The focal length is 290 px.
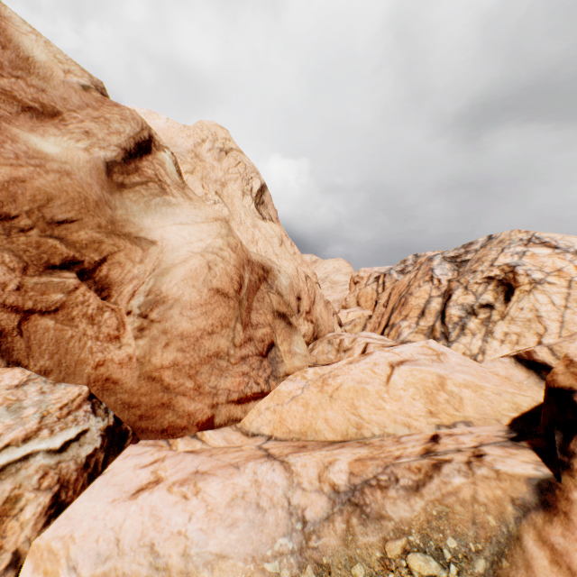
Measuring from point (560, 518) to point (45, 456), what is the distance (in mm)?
8482

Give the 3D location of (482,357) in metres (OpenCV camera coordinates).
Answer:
(11.73, 4.16, 17.42)

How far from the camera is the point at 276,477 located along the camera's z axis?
237 inches

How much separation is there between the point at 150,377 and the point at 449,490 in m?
7.19

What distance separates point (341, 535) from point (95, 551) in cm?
420

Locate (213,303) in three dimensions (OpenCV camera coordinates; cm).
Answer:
(-230, 45, 881)

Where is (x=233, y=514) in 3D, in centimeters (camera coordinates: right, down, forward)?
(-106, 439, 561)

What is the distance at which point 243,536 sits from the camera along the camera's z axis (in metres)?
5.18

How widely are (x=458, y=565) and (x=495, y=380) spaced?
5.73 meters

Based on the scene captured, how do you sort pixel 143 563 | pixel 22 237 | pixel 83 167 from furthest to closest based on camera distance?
pixel 83 167 > pixel 22 237 > pixel 143 563

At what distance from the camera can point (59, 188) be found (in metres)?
7.59

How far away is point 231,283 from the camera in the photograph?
30.5 ft

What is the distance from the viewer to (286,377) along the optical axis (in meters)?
10.9

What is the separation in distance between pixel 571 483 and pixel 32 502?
8502 mm

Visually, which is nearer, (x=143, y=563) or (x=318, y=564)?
(x=318, y=564)

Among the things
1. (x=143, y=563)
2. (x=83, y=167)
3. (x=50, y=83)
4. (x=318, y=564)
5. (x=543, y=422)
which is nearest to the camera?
(x=318, y=564)

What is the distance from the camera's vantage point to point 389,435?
23.7 feet

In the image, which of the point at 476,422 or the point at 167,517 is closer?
the point at 167,517

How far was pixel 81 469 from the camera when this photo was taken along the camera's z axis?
20.5ft

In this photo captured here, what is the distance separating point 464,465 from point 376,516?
1574mm

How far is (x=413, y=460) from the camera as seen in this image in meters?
4.98

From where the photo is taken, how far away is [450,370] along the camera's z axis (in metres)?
8.84

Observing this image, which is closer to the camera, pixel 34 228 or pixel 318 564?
pixel 318 564
